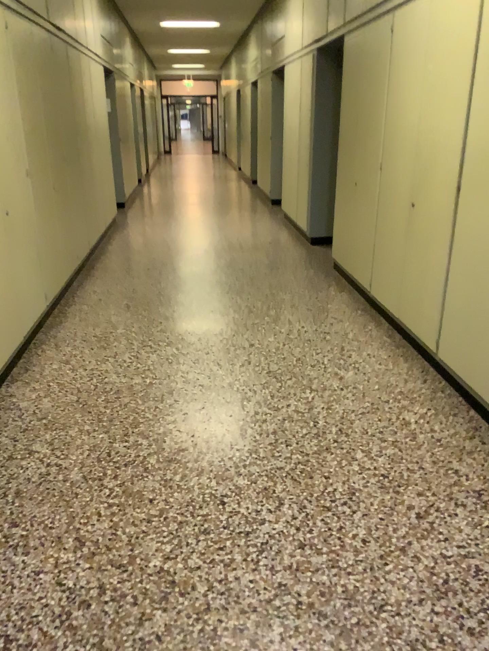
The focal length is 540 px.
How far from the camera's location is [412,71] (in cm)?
335

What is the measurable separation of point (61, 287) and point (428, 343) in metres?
3.05

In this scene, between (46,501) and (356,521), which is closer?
(356,521)

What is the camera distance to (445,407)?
9.53 feet

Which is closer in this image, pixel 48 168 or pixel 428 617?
pixel 428 617

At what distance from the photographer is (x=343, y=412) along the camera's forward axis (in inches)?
113

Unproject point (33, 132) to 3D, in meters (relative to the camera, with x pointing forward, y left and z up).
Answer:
(3.99, 1.56, 1.38)

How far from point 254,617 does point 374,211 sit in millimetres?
3232

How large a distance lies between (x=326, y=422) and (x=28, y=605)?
62.1 inches

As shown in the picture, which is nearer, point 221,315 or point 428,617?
point 428,617

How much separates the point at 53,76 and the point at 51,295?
6.28 ft

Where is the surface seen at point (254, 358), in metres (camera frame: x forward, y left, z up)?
(3.52, -0.07, -0.26)

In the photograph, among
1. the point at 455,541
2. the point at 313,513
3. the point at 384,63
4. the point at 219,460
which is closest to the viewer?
the point at 455,541

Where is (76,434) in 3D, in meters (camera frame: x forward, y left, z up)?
(2.70, 0.84, -0.59)

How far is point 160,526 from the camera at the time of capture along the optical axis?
2100mm

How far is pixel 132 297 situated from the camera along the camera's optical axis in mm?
4691

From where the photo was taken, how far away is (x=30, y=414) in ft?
9.52

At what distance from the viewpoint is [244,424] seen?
2785 millimetres

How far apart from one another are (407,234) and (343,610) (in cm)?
250

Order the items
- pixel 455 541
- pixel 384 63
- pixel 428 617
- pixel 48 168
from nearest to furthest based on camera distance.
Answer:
1. pixel 428 617
2. pixel 455 541
3. pixel 384 63
4. pixel 48 168

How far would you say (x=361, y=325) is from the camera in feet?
13.3

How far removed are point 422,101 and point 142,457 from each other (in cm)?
260

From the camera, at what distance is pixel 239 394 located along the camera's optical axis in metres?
3.08
